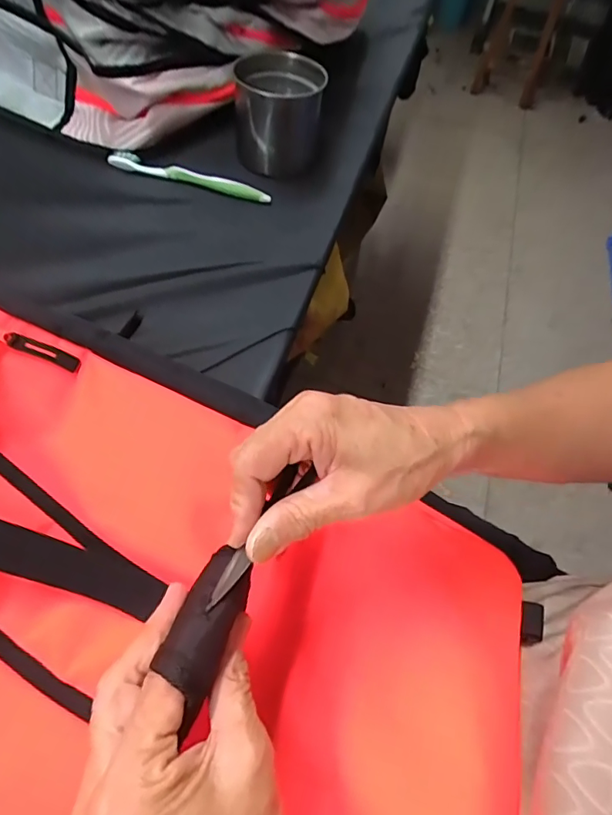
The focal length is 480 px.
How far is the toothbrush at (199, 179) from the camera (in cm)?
54.1
